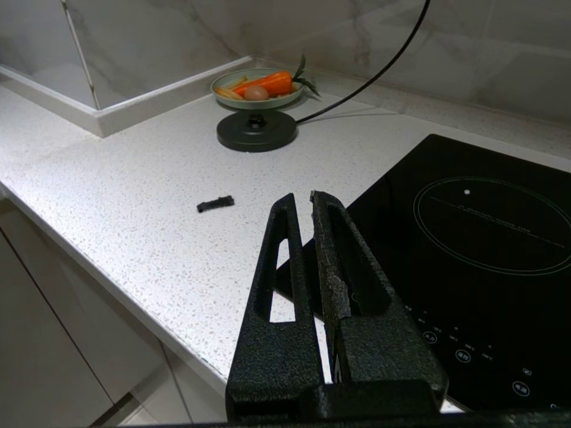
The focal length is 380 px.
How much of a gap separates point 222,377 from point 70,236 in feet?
0.934

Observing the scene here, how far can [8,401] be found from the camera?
0.779 m

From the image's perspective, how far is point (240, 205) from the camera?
518 millimetres

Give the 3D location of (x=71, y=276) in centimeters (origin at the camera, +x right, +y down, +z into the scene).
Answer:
(-39.6, 11.5, 70.2)

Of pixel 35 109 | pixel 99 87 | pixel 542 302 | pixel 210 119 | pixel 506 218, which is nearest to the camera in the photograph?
pixel 542 302

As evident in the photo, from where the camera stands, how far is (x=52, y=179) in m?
0.579

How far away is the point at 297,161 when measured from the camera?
60.4 cm

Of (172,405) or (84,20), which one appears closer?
(84,20)

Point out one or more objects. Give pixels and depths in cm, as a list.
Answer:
- cooktop [492,268]: 41.5 cm
- small black scrap [216,204]: 51.8 cm

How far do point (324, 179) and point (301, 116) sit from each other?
220 millimetres

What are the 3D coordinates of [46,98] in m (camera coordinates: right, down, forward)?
(-0.479, -0.232, 0.760)

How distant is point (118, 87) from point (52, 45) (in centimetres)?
12.5

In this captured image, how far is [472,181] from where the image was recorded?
54.3cm

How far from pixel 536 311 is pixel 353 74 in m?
0.564

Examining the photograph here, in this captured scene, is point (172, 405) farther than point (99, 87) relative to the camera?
Yes

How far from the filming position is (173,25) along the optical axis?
71.9cm

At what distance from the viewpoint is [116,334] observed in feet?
2.391

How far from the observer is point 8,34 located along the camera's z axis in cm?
75.0
